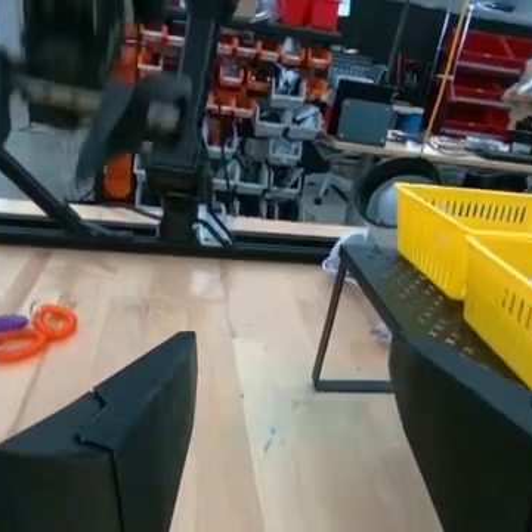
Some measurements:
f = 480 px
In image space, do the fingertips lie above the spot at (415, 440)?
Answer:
Yes.
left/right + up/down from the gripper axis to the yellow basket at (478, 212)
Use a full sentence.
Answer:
The in-plane displacement from the gripper axis to the yellow basket at (478, 212) amounts to 19.1 centimeters to the right and 4.3 centimeters down.
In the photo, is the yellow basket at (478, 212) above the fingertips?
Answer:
Yes.
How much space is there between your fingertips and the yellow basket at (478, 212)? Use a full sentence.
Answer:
The yellow basket at (478, 212) sits 36.4 centimeters from the gripper's fingertips.
